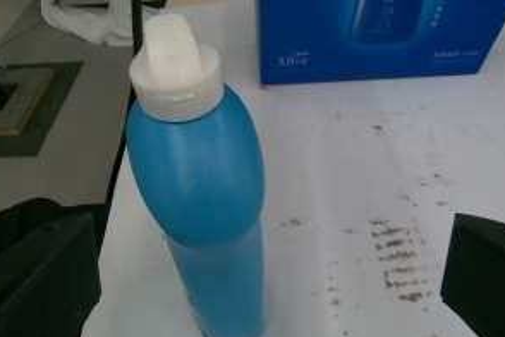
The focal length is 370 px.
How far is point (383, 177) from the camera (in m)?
0.333
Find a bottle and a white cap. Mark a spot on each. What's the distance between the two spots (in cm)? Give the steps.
Bottle: at (193, 145), depth ≈ 13.2 cm
White cap: at (176, 64), depth ≈ 12.3 cm
Offset in the image plane ≈ 2.6 cm
Depth offset = 13.2 − 12.3 = 0.9 cm
Distance = √(offset in the image plane² + depth offset²) = √(2.6² + 0.9²) = 2.8 cm
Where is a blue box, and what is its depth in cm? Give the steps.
Pixel: (332, 40)
Edge pixels: (260, 42), (493, 42)
Apparent span = 493 − 260 = 233 px
Actual span ≈ 24.2 cm
Depth = focal length × actual span / apparent span = 370 × 24.2 / 233 = 38.4 cm
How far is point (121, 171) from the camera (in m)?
0.361
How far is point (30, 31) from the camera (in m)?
1.892
